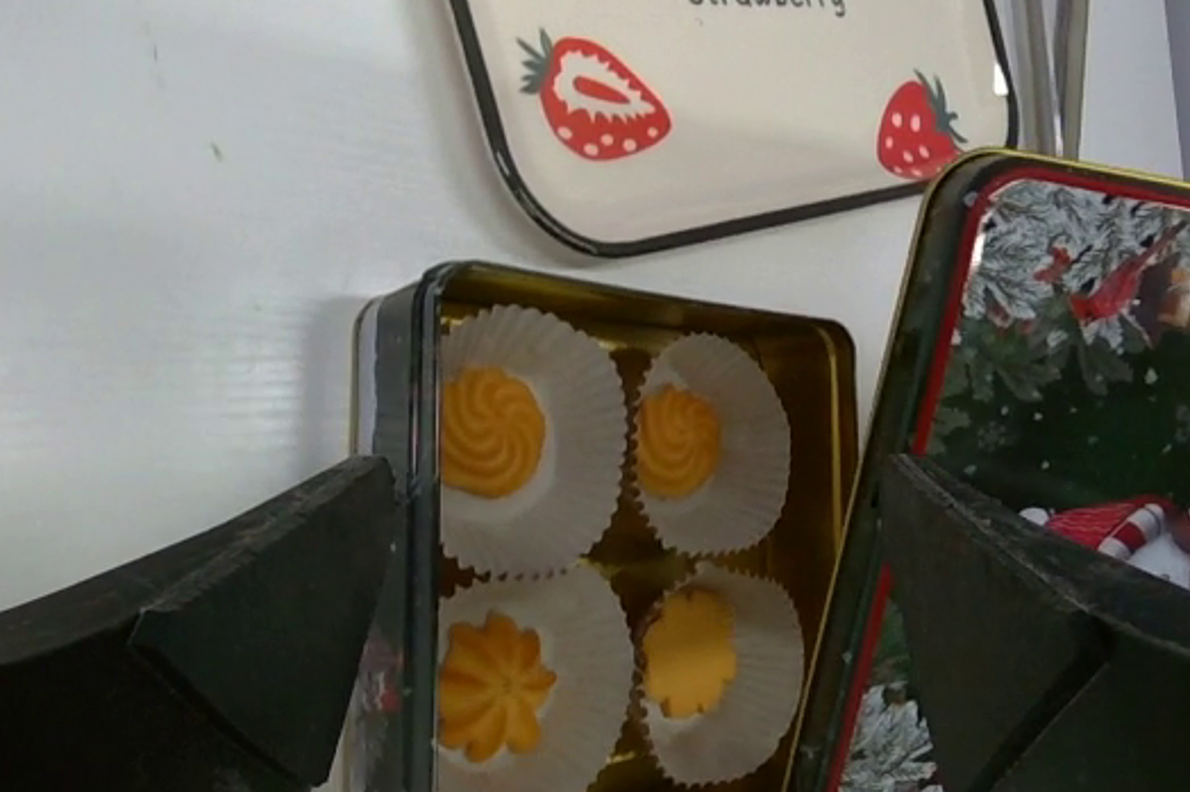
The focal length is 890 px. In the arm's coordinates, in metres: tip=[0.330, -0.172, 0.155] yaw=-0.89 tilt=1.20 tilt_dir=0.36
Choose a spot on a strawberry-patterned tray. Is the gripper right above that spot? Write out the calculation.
Strawberry-patterned tray: pixel (725, 21)
Where the gripper would land: (340, 505)
Gap right in the picture ≈ 0.145 m
Gap up in the picture ≈ 0.208 m
Picture right, in the arm's axes = (cos(yaw), sin(yaw)) = (cos(-0.89), sin(-0.89)) = (0.629, -0.777)
Picture up, in the arm's axes = (-sin(yaw), cos(yaw)) = (0.777, 0.629)
Move = gap right · picture right + gap up · picture up = 0.145 · (0.629, -0.777) + 0.208 · (0.777, 0.629) = (0.253, 0.018) m
New position = tip + move = (0.330, -0.172) + (0.253, 0.018) = (0.583, -0.154) m
Length of the move = √(0.253² + 0.018²) = 0.254 m
Lined up (within 0.02 m)? 0.254 ≥ 0.02, so no
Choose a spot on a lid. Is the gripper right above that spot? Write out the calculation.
Lid: pixel (1100, 334)
Where the gripper would land: (340, 505)
Gap right in the picture ≈ 0.093 m
Gap up in the picture ≈ 0.030 m
Picture right, in the arm's axes = (cos(yaw), sin(yaw)) = (cos(-0.89), sin(-0.89)) = (0.629, -0.777)
Picture up, in the arm's axes = (-sin(yaw), cos(yaw)) = (0.777, 0.629)
Move = gap right · picture right + gap up · picture up = 0.093 · (0.629, -0.777) + 0.030 · (0.777, 0.629) = (0.082, -0.053) m
New position = tip + move = (0.330, -0.172) + (0.082, -0.053) = (0.412, -0.225) m
Length of the move = √(0.082² + (-0.053)²) = 0.098 m
Lined up (within 0.02 m)? 0.098 ≥ 0.02, so no
